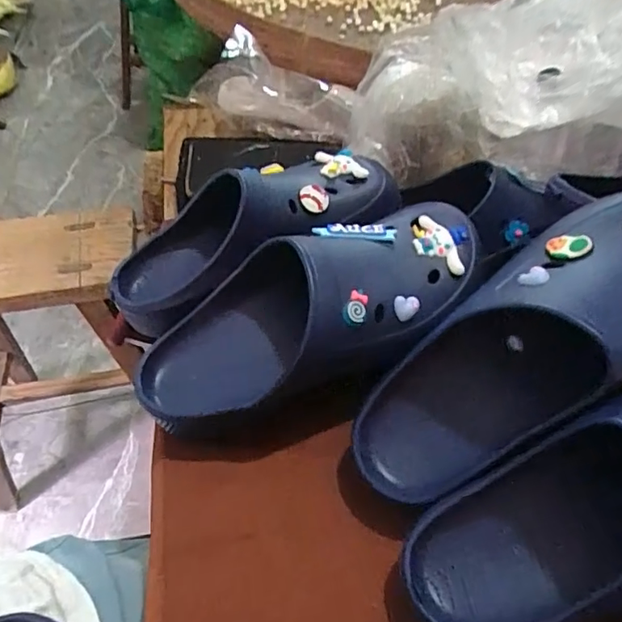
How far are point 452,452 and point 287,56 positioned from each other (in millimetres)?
517

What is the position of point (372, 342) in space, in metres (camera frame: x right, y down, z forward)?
(0.044, 0.023, 0.373)

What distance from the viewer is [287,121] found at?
63.4 centimetres

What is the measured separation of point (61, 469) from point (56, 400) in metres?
0.17

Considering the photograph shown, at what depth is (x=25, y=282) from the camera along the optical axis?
71.0 cm

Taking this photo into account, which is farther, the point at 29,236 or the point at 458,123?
the point at 29,236

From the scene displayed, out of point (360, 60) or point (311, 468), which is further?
point (360, 60)

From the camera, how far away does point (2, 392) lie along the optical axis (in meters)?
1.00

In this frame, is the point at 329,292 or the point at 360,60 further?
the point at 360,60

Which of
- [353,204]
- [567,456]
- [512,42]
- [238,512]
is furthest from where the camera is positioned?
[512,42]

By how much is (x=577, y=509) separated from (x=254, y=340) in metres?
0.26

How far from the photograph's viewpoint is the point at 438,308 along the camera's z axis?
388 mm

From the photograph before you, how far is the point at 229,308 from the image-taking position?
1.415 feet

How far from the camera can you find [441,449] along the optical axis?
369 millimetres

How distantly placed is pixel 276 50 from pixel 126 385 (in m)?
0.67

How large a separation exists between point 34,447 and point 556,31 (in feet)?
3.83

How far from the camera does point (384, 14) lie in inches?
33.82

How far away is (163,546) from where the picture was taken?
15.19 inches

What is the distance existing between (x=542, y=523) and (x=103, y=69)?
2751 millimetres

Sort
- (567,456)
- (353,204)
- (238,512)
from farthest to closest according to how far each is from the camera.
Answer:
(353,204) → (238,512) → (567,456)

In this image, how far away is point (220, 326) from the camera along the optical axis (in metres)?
0.43

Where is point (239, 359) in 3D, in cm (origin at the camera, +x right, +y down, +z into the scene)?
(-5.8, 4.0, 42.5)

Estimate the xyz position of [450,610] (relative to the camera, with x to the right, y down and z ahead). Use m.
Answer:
(0.083, 0.179, 0.315)
